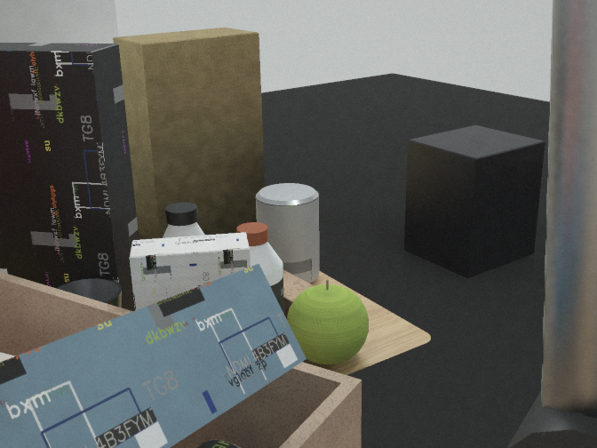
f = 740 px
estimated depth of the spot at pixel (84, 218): 70.7 centimetres
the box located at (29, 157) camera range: 69.6 centimetres
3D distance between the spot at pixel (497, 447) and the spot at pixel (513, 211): 114.2 centimetres
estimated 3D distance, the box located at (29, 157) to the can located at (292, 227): 29.4 centimetres
